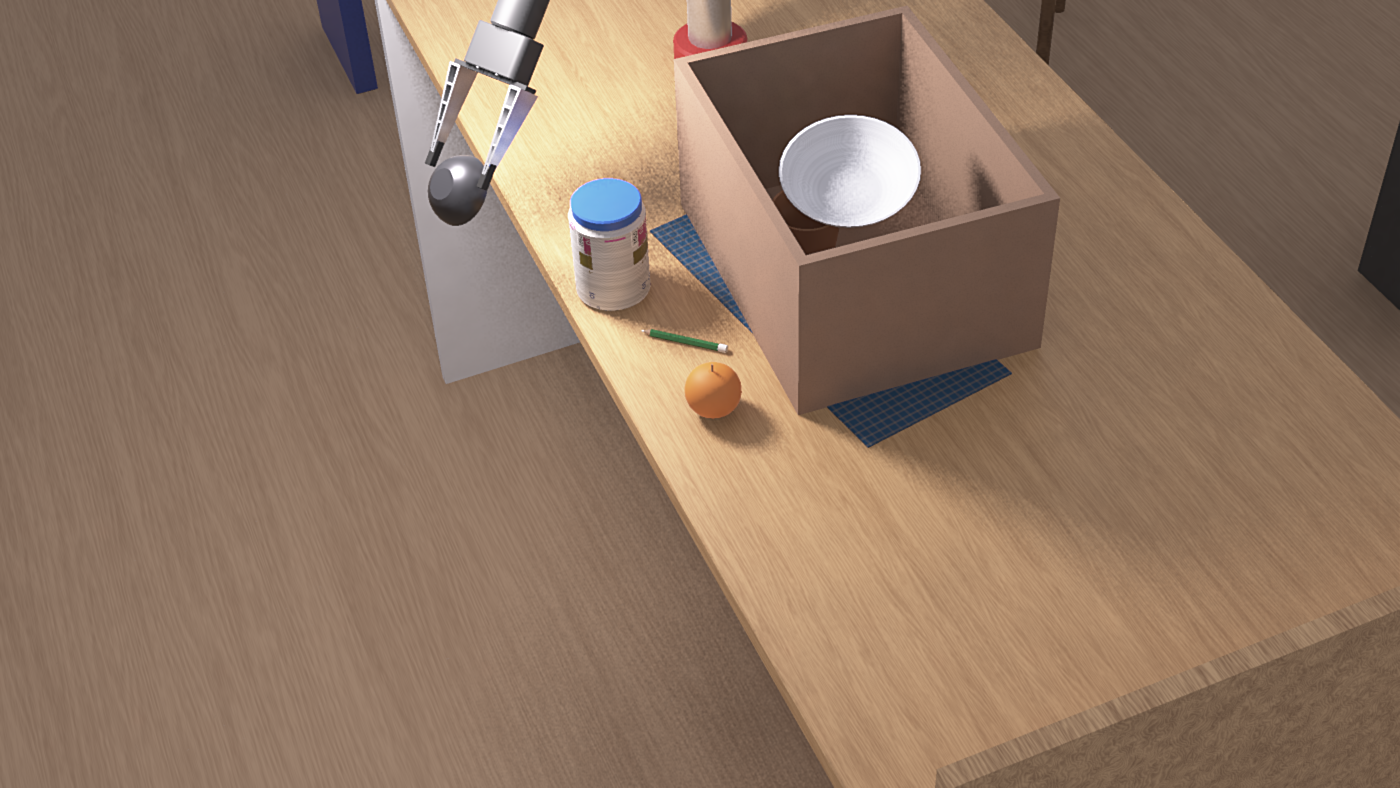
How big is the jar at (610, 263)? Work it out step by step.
Real size ≈ 15.4 cm
Edge pixels: (604, 179), (614, 310)
Apparent size = √((614 - 604)² + (310 - 179)²) = 131 px
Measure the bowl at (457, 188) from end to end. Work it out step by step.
Real size ≈ 8.0 cm
Edge pixels: (457, 156), (457, 225)
Apparent size = 225 - 156 = 69 px
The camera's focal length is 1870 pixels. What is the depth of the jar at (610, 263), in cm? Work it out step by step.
Depth = focal length · real size / apparent size = 1870 · 15.4 / 131 = 219.8 cm
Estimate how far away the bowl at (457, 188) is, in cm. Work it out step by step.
Depth = focal length · real size / apparent size = 1870 · 8.0 / 69 = 216.8 cm
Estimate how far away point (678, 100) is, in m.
2.238
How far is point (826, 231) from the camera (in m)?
2.193
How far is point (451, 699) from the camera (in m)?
2.847
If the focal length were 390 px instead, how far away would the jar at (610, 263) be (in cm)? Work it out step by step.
Depth = focal length · real size / apparent size = 390 · 15.4 / 131 = 45.8 cm
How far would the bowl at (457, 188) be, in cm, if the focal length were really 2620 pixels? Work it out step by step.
Depth = focal length · real size / apparent size = 2620 · 8.0 / 69 = 303.8 cm
